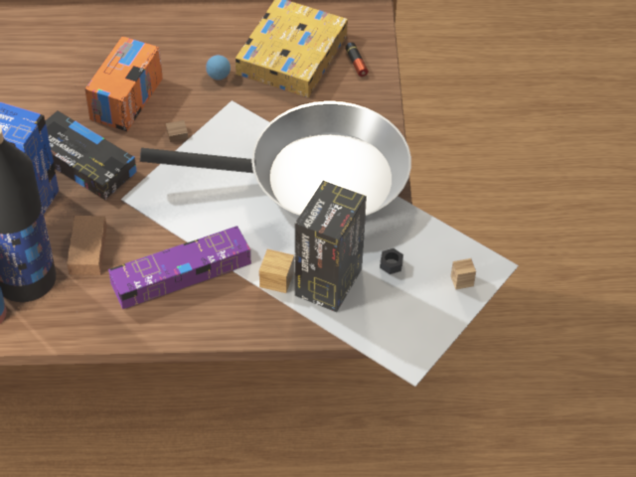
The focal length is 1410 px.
How far away from the viewer does the box near (x=87, y=156) sit? -> Looks like 2.14 metres.
Which sits in front relative to the camera, the cube near (x=276, y=270) or pixel (x=407, y=118)? -> That would be the cube near (x=276, y=270).
Does pixel (x=99, y=189) fall at a range of less than 1.7 metres from the camera? -> No
Pixel (x=526, y=371) farther than pixel (x=265, y=254) by? -> Around 0.91 metres, I think.
Distance of pixel (x=419, y=151) from the lens? -> 3.30 metres from the camera.
